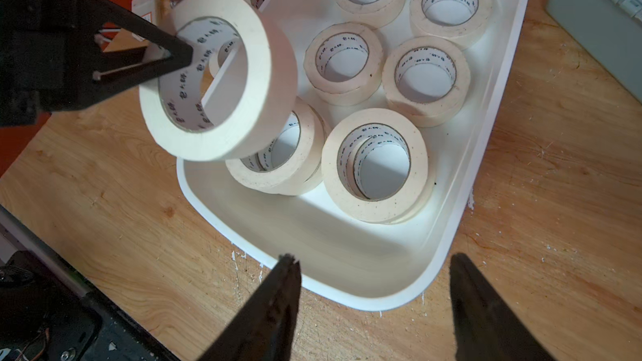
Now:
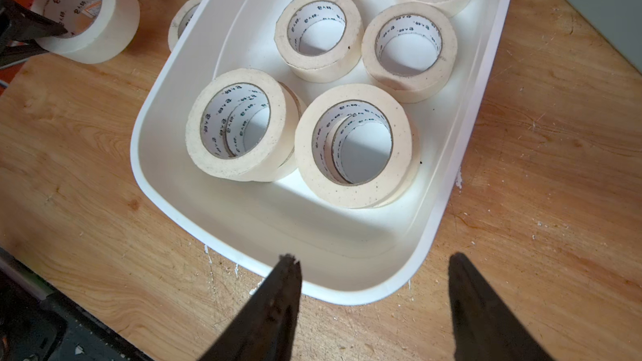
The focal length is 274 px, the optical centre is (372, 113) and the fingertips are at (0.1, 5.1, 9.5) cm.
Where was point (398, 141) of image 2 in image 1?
[415, 161]
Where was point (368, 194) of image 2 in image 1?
[387, 209]
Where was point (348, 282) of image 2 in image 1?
[362, 290]
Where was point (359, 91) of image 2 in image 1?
[380, 115]
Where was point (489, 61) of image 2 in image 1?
[500, 91]
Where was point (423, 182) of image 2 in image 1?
[437, 201]
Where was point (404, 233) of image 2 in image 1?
[418, 249]
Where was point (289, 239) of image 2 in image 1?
[311, 250]
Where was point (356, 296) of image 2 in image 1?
[370, 303]
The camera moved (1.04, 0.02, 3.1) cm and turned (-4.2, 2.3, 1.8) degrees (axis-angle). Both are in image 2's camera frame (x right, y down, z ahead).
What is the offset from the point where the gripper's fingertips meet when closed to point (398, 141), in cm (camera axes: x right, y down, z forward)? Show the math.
Match in image 1: (415, 161)
Lens distortion: small
Corrected for the turn = (415, 161) rotated by (4.2, -2.3, -1.8) degrees = (405, 139)
Shift in x = 405 − 398 = 7 px, too small to triangulate
Depth ≈ 26.2 cm
Right of the camera ≈ 2.5 cm
Down from the camera ≈ 2.4 cm
From the fingertips = (right, down, depth) − fingertips = (2.5, 2.4, 26.2) − (0.1, 5.1, 9.5) = (2.4, -2.7, 16.7) cm
Is that point where the fingertips would close? no
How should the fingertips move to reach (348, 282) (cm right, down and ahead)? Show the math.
Match in image 1: (362, 290)
Lens distortion: small
Corrected for the turn = (362, 290) rotated by (4.2, -2.3, -1.8) degrees = (357, 263)
Shift in y = 263 − 282 = -19 px
Pixels from centre = 263 − 113 = 150 px
Depth = (focal length × move down − pixels from centre × move ahead) / shift = (274 × 0.02 − 150 × 3.1) / (-19) = (5.48 − 465) / (-19) = -459.52 / (-19) = 24.2 cm
Right of the camera ≈ -2.1 cm
Down from the camera ≈ 13.9 cm
From the fingertips = (right, down, depth) − fingertips = (-2.1, 13.9, 24.2) − (0.1, 5.1, 9.5) = (-2.2, 8.8, 14.7) cm
Is that point where the fingertips would close? no
